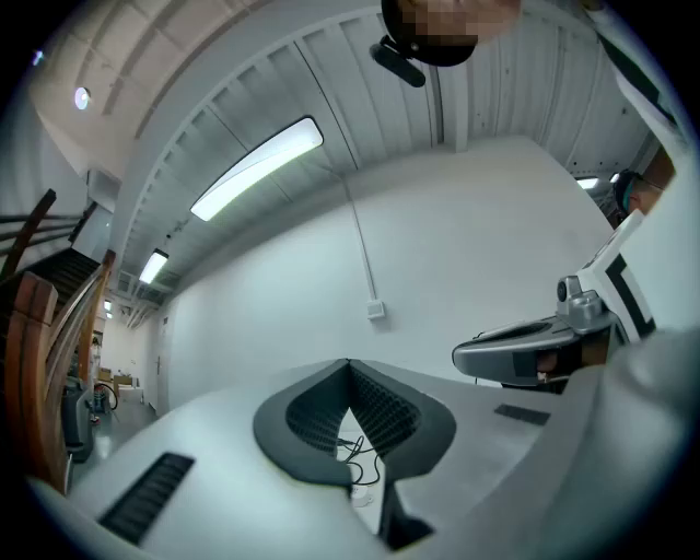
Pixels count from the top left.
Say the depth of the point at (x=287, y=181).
around 49.8 in
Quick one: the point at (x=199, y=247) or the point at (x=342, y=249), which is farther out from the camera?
the point at (x=199, y=247)
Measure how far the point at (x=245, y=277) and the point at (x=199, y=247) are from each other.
around 43.5 in
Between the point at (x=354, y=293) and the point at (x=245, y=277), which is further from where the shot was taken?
the point at (x=245, y=277)
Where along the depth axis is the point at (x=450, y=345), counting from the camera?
around 25.3 in
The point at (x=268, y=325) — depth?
around 40.4 in
